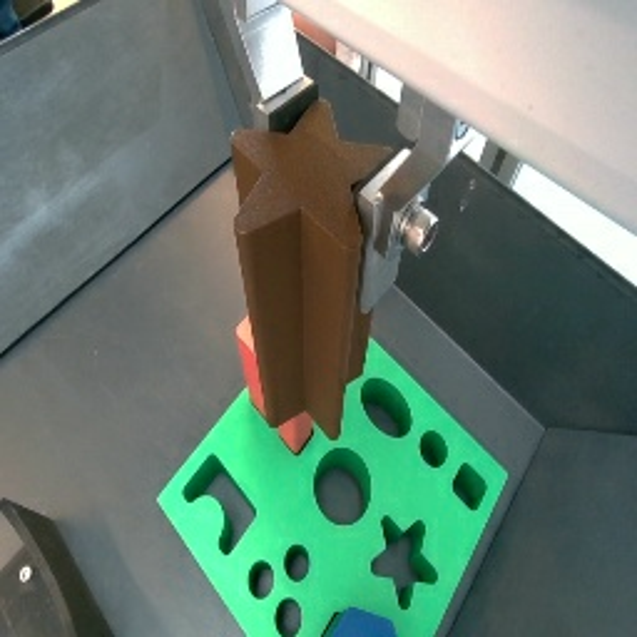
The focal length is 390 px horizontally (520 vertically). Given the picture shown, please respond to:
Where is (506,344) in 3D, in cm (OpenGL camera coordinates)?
(21.5, -2.2, -42.7)

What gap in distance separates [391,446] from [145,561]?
25.1 centimetres

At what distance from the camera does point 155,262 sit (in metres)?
0.51

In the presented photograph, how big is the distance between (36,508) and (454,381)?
45.7 centimetres

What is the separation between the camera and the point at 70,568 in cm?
35.2

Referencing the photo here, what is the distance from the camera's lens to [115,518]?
0.39 m

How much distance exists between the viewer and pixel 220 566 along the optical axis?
325 mm

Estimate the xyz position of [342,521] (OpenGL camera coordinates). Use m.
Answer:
(0.030, -0.151, -0.384)

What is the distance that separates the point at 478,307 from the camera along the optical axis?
0.43 m

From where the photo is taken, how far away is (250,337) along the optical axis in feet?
0.97

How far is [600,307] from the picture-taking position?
0.34 m

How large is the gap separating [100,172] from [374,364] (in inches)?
15.30

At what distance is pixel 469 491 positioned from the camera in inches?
15.23

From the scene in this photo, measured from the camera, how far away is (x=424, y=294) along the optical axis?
47.9 cm

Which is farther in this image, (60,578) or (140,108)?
(140,108)

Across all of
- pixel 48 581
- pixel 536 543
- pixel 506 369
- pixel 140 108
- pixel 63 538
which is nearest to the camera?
pixel 48 581

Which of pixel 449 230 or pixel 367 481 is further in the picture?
pixel 449 230

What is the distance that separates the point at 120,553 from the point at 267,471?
0.16 m

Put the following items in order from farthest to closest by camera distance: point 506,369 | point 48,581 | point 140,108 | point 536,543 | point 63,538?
point 140,108 > point 506,369 > point 63,538 > point 536,543 > point 48,581

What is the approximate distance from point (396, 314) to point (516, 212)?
0.17 meters

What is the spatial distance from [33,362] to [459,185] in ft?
1.64

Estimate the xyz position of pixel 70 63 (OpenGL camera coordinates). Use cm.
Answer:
(-29.6, 23.6, -47.3)

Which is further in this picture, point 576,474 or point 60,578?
point 576,474
